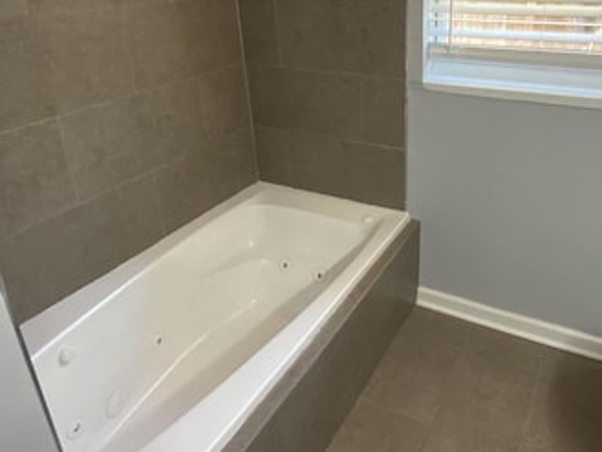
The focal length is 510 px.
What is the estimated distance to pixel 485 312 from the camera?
205 centimetres

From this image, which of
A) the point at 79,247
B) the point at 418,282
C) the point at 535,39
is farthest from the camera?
the point at 418,282

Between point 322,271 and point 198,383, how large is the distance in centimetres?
60

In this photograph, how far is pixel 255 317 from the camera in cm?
216

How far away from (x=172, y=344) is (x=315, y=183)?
831mm

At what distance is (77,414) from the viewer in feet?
5.53

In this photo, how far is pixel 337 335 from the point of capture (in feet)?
5.15

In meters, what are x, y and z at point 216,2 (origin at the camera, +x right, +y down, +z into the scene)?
(-0.32, -0.87, 1.94)

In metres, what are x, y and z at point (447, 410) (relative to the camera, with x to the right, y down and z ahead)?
(0.50, 0.61, 1.75)

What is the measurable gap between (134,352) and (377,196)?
1034 mm

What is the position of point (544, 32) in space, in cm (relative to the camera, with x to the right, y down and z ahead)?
(79, -63, 147)

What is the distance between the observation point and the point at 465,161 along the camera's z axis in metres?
1.80

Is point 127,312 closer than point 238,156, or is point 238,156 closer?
point 127,312

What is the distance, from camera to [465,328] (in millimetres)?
2068

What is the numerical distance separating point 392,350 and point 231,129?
3.67 ft

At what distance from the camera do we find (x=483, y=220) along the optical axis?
1.88m

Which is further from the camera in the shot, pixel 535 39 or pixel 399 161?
pixel 399 161

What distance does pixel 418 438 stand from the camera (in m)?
1.68

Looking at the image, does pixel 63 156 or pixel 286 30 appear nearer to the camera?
pixel 63 156

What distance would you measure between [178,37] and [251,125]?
21.5 inches

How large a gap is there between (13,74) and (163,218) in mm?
736

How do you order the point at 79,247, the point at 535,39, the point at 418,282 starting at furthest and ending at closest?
the point at 418,282
the point at 79,247
the point at 535,39

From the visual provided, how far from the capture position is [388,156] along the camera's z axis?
6.46 feet
